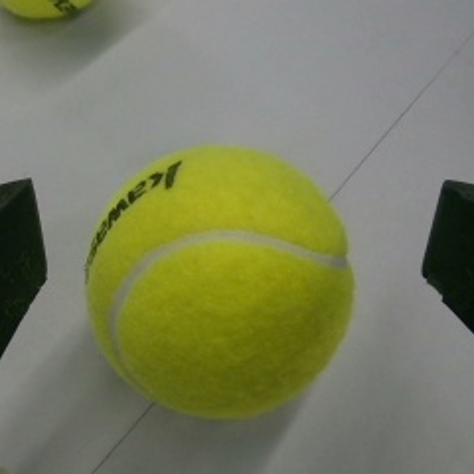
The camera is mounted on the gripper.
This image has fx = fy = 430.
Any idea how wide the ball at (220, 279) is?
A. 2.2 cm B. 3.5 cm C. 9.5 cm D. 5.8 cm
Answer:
D
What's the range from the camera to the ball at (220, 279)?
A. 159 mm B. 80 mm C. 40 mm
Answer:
B
